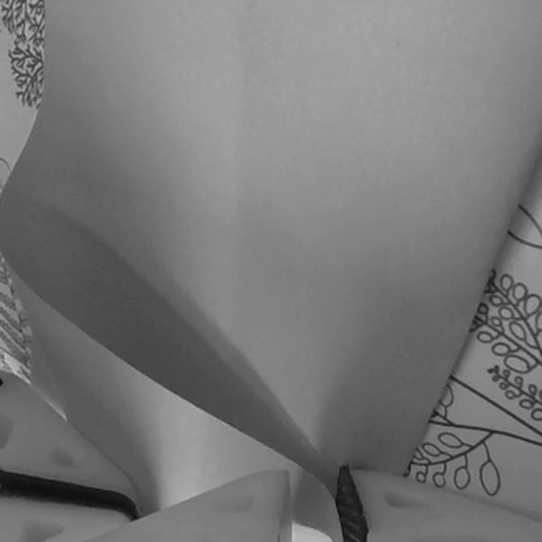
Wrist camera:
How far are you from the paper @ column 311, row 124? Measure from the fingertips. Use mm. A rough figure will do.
approximately 56 millimeters
